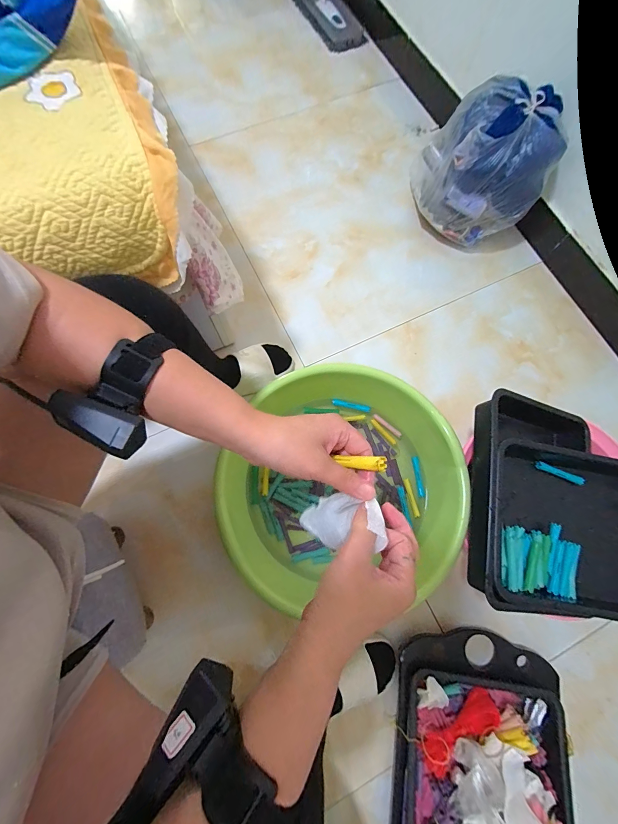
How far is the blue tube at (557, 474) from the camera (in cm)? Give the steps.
Edge pixels: (534, 463), (584, 484)
Physical span ≈ 10.2 cm
Apparent span = sqrt((584 - 534)^2 + (484 - 463)^2) = 54 px
Focal length ≈ 330 px
Depth = focal length * physical span / apparent span = 330 * 10.2 / 54 = 62.3 cm
